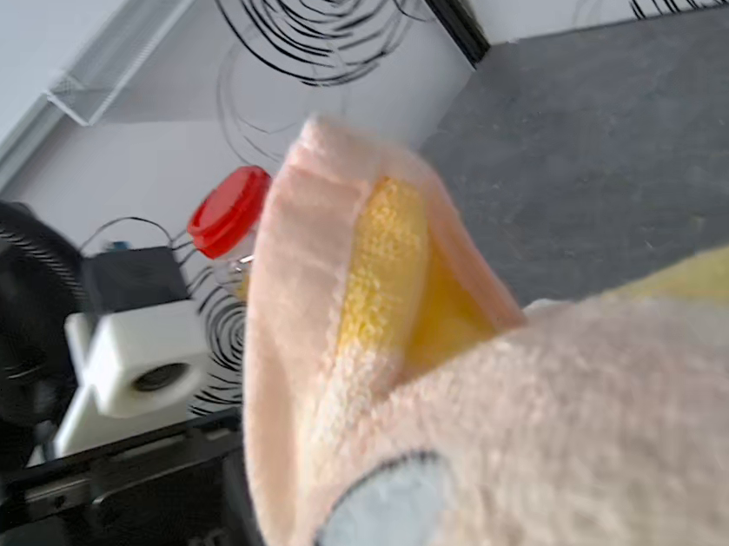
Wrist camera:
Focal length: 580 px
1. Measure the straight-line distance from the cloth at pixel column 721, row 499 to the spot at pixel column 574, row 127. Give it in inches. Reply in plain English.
Measured point to point, the cloth at pixel column 721, row 499 and the spot at pixel column 574, row 127 are 24.9in apart.
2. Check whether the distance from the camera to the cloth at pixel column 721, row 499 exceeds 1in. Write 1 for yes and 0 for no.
1
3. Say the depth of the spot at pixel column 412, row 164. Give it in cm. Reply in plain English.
The z-distance from the camera to the spot at pixel column 412, row 164 is 10.4cm.
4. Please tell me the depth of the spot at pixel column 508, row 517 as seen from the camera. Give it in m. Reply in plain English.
The spot at pixel column 508, row 517 appears at a camera distance of 0.055m.
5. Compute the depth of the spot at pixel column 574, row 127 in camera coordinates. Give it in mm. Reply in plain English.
The spot at pixel column 574, row 127 is at a depth of 626mm.
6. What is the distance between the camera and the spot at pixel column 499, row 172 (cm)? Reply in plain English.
Along the camera's viewing axis, the spot at pixel column 499, row 172 is 67.7cm out.
